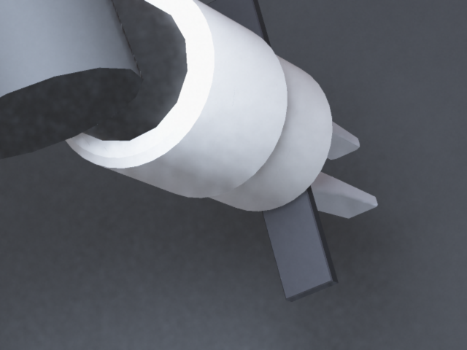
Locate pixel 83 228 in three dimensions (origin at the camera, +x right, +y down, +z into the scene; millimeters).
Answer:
(-77, 28, 879)

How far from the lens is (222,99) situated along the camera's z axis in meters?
0.582

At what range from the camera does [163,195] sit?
88.4 cm

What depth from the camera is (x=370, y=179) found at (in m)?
0.887

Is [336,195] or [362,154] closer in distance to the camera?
[336,195]

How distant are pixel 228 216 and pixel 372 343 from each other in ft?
0.324

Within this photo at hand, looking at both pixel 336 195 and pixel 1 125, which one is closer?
pixel 1 125

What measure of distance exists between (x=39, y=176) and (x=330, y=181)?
0.773 ft

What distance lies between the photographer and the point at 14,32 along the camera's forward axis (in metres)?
0.493

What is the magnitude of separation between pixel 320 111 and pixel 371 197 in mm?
92

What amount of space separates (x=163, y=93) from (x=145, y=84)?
0.011 meters

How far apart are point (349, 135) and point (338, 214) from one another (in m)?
0.036

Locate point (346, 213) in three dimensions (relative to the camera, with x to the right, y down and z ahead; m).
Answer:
(0.049, 0.017, 0.734)

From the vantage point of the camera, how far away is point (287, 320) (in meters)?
0.868

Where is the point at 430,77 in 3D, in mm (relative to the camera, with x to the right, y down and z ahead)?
(105, -52, 901)

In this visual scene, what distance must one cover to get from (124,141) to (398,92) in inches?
13.46

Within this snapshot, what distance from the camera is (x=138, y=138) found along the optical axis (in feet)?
1.902

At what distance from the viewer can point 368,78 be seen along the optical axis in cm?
90.1

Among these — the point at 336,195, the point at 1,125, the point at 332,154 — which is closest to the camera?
the point at 1,125

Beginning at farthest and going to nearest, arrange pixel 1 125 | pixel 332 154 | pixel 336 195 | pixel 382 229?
1. pixel 382 229
2. pixel 332 154
3. pixel 336 195
4. pixel 1 125

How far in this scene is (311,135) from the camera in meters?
0.646

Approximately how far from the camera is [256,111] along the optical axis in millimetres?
602
